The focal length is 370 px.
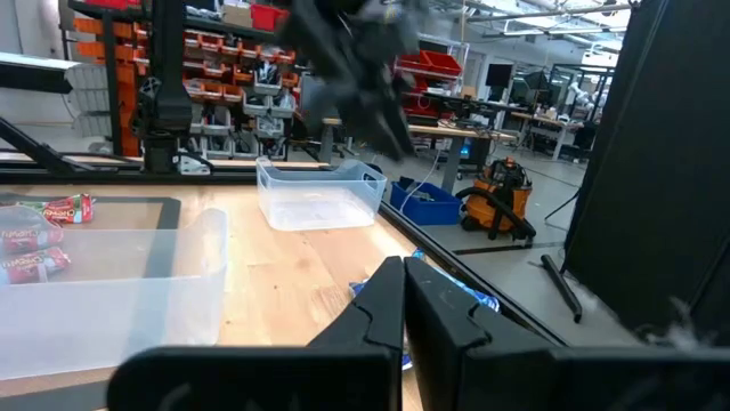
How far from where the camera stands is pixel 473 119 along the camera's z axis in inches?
144.87

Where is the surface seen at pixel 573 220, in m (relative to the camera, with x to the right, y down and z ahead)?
(1.431, 0.093, 2.548)

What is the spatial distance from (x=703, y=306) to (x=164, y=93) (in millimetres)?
2072

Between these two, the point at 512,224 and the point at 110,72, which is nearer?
the point at 110,72

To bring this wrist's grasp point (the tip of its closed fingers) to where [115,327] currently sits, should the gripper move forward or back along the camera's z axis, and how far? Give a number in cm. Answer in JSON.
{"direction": "forward", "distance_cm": 15.5}

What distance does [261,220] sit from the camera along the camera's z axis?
57.0cm

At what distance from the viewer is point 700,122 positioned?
64.23 inches

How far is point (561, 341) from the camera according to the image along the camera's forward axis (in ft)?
1.169

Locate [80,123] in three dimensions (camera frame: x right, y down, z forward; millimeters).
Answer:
(-1896, -553, 2416)

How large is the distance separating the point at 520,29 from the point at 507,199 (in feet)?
10.900

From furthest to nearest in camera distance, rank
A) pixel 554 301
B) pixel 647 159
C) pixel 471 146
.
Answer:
1. pixel 471 146
2. pixel 554 301
3. pixel 647 159

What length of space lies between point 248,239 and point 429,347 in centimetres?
46.6

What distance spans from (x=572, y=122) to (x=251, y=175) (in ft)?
17.507

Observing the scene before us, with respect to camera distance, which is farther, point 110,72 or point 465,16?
point 465,16

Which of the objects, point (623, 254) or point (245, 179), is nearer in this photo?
point (245, 179)

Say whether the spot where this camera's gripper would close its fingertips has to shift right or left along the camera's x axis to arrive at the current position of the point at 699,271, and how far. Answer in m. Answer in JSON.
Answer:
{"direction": "right", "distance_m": 1.412}

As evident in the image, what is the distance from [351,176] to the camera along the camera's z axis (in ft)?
2.298

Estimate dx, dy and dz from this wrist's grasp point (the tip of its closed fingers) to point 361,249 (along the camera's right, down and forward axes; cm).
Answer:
(-1.9, 4.2, 42.2)

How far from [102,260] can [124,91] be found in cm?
237.3

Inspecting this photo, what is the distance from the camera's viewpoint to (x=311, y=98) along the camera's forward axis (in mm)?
355

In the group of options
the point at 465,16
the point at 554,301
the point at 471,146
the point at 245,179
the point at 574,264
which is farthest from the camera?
the point at 465,16

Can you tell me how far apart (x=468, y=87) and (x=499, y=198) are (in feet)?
8.039

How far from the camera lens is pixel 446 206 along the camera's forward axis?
2910mm

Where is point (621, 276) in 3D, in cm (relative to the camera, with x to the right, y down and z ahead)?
(138.0, 37.6, 198.7)

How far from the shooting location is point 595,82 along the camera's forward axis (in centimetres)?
503.8

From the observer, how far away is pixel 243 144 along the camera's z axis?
227.9cm

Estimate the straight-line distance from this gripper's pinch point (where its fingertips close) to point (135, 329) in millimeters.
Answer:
253
